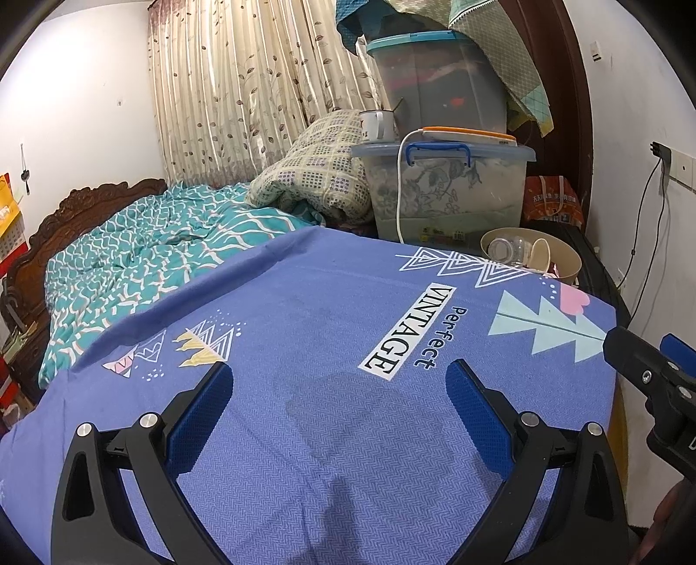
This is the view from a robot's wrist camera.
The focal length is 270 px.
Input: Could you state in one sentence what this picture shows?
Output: The picture shows a bedroom viewed from behind a black and blue gripper, with a printed cloth in front and bedding and storage containers beyond it.
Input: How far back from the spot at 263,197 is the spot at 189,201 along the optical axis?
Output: 774 mm
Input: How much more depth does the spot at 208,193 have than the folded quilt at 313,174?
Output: 935 mm
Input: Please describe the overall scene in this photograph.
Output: The photograph shows a room with a blue cloth printed with geometric designs and lettering spread across the foreground, and black gripper jaws with blue pads along the lower edge. Behind it are a carved wooden headboard, teal and white patterned bedding and a bunched checked quilt beside stacked plastic storage containers. A patterned curtain hangs at the back between white walls.
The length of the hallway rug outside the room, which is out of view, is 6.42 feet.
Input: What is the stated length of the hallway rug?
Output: 6.42 feet.
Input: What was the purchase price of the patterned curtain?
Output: The photo cannot show its price.
